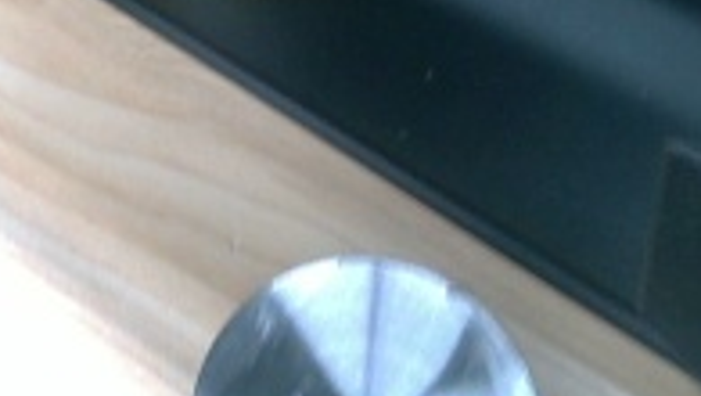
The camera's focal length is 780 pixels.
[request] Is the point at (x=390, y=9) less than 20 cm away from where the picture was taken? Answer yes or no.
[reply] no
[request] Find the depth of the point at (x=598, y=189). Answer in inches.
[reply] It's roughly 10.4 in from the lens.
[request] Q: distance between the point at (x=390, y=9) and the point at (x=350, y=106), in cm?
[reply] 4.1 cm
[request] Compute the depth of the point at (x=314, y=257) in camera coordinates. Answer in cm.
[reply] Somewhere near 25.7 cm.
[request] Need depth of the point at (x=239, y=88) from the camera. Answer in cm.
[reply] I'd say 27.5 cm.
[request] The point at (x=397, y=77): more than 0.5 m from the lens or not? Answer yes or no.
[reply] no
